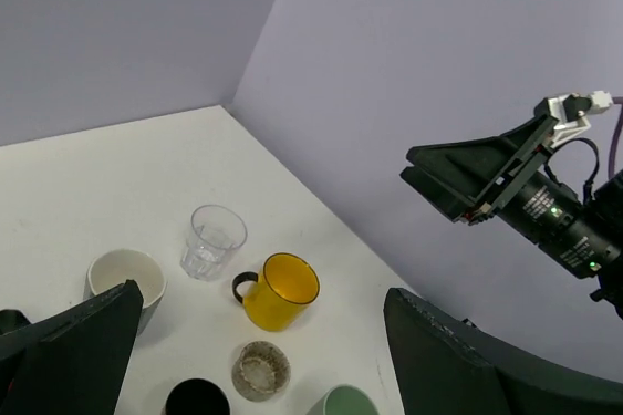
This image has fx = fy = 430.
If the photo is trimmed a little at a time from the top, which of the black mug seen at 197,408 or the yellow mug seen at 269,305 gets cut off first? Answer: the yellow mug
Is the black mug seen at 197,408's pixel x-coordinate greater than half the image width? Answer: no
